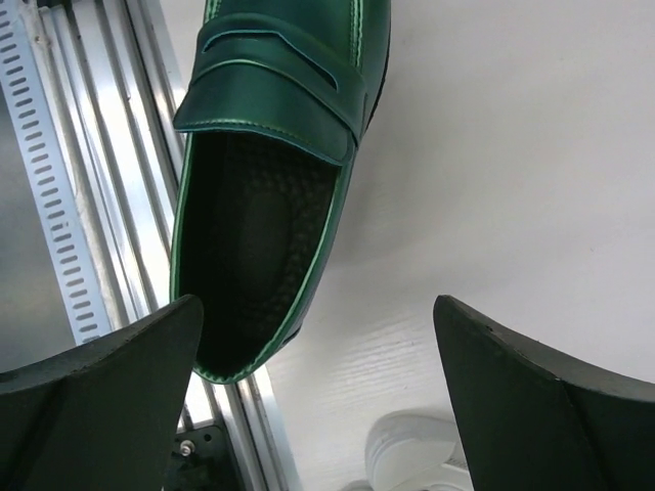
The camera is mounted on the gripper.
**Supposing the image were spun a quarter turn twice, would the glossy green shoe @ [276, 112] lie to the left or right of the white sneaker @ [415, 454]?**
right

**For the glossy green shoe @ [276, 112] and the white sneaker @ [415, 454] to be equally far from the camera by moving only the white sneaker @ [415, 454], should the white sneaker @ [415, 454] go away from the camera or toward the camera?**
toward the camera

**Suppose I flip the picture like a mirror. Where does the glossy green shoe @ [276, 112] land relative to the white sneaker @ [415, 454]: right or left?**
right

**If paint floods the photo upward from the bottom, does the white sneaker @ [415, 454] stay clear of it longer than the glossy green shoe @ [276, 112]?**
no

